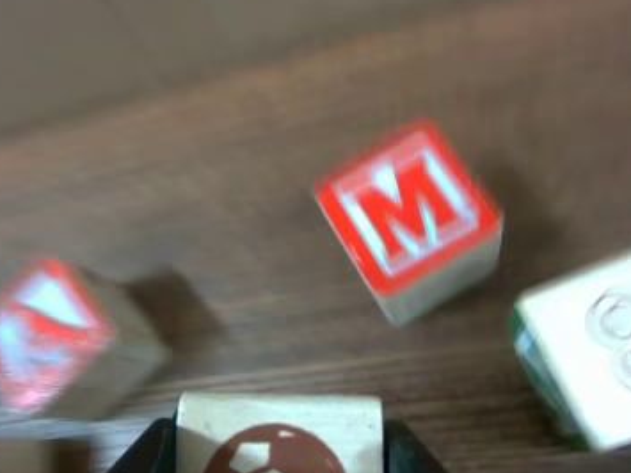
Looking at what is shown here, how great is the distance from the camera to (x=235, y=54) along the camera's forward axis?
189 millimetres

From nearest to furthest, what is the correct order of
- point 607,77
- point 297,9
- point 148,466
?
point 148,466 → point 607,77 → point 297,9

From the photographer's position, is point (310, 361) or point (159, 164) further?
point (159, 164)

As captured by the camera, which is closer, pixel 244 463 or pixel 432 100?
pixel 244 463

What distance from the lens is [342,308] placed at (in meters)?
0.152

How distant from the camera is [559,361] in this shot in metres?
0.108

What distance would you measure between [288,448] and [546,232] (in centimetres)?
9.4

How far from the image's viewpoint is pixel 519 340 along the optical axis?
125mm

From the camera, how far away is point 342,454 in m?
0.083

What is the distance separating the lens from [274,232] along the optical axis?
6.48 inches

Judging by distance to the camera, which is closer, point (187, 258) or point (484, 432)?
point (484, 432)

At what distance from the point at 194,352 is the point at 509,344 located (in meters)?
0.082

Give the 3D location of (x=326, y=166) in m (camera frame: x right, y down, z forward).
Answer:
(0.003, -0.020, 0.168)

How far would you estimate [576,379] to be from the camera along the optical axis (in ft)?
0.349

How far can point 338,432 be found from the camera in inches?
3.33

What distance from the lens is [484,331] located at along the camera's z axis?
14.2cm

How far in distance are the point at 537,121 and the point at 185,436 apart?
12.3cm

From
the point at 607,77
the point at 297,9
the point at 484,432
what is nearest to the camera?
the point at 484,432

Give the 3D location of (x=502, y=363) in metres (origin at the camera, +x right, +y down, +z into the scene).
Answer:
(0.044, 0.030, 0.139)

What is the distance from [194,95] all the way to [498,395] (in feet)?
0.421

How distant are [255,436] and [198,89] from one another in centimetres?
13.4

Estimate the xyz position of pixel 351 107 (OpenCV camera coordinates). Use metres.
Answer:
(0.010, -0.038, 0.172)
